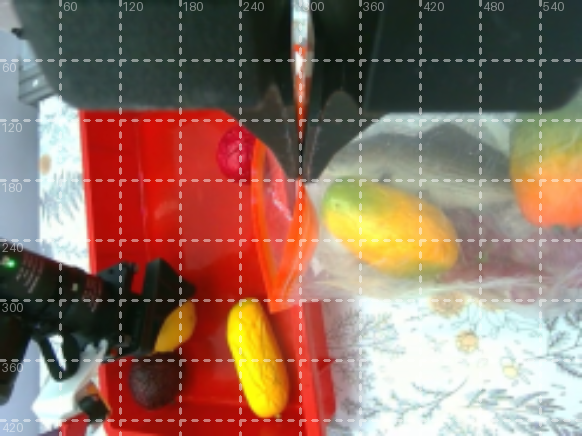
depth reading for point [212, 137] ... 45.3 centimeters.
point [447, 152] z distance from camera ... 29.9 centimeters.
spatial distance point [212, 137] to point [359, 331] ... 29.0 centimeters.
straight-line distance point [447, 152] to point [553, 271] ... 12.1 centimeters.
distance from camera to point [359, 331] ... 35.8 centimeters.
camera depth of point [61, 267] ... 31.3 centimeters.
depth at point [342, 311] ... 36.8 centimeters.
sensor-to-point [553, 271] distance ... 26.0 centimeters.
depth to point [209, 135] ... 45.5 centimeters.
